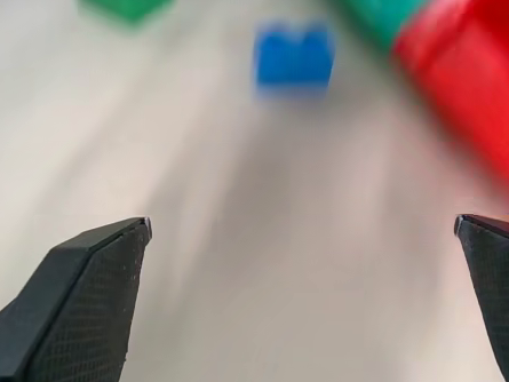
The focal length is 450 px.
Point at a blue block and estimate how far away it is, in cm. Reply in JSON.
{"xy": [295, 55], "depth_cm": 19.3}
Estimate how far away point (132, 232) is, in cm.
9.4
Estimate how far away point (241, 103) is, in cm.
20.4
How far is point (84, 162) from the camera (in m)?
0.179
